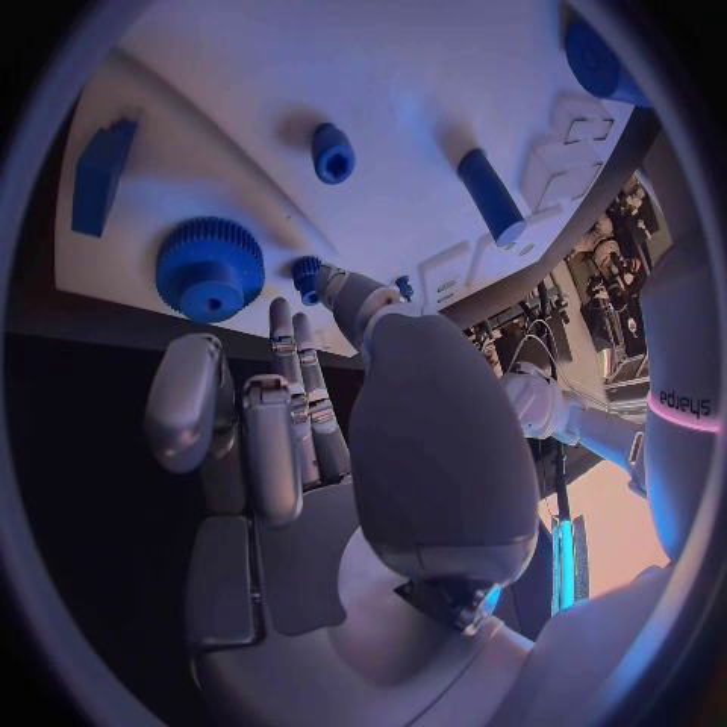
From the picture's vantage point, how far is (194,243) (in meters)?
0.067

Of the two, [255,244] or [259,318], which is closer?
[255,244]

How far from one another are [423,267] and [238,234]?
15.8 cm

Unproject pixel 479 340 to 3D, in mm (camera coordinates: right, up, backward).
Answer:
(912, 139, -1374)

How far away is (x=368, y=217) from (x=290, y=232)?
0.043 m

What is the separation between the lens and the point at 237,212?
0.075 metres

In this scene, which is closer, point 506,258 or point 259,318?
point 259,318

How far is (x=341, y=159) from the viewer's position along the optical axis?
52 mm

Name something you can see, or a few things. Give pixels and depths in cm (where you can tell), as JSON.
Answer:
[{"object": "board", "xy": [379, 91]}, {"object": "gear", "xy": [209, 268], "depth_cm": 7.8}]

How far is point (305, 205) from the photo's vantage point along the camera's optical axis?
0.266ft

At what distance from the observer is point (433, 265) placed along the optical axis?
0.584ft

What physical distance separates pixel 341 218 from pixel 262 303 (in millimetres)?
85

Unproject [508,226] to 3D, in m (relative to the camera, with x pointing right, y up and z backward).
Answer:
(0.064, 0.047, -0.066)

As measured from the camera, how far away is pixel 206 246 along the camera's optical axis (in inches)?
2.82

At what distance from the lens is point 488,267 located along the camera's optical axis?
0.213 meters

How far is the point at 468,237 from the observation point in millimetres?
158

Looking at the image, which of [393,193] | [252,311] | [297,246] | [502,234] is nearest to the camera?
[502,234]
